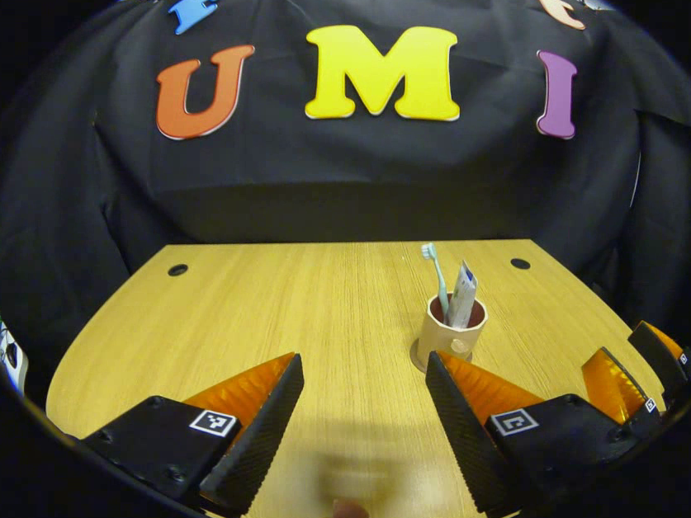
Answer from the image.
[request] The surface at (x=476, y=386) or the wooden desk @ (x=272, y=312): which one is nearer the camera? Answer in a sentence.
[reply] Weighing the surface at (x=476, y=386) against the wooden desk @ (x=272, y=312) for camera distance, the nearer is the surface at (x=476, y=386).
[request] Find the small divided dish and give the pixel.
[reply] This image doesn't seem to have a small divided dish in it.
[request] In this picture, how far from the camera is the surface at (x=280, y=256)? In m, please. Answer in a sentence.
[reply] Relative to the camera, the surface at (x=280, y=256) sits at a depth of 0.566 meters.
